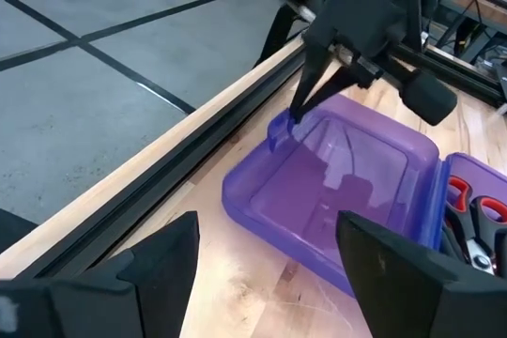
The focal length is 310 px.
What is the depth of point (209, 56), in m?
2.07
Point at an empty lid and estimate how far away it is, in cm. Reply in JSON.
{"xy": [335, 189], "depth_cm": 26.9}
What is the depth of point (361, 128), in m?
0.33
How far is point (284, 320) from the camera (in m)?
0.18
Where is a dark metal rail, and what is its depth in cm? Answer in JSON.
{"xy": [176, 160], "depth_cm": 22.8}
